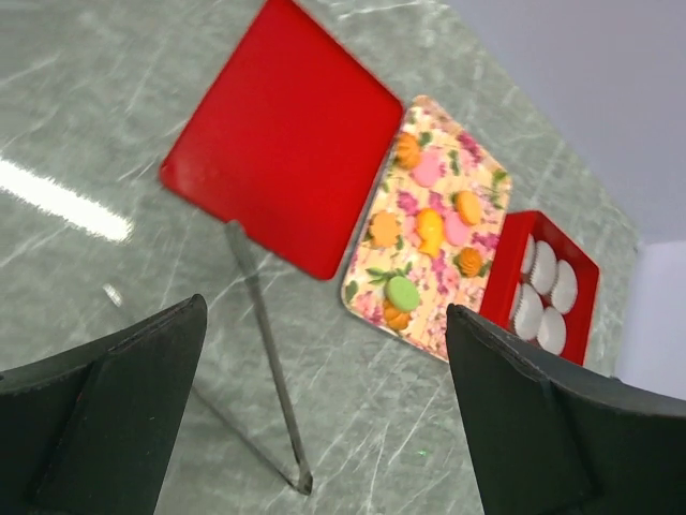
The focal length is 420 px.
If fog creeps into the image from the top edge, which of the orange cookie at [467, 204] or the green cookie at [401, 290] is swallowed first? the orange cookie
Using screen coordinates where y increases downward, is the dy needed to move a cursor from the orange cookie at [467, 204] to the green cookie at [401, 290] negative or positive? positive
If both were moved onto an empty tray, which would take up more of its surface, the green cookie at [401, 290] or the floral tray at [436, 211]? the floral tray
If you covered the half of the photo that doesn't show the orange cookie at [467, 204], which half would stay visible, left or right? right
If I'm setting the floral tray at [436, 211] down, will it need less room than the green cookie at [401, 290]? no
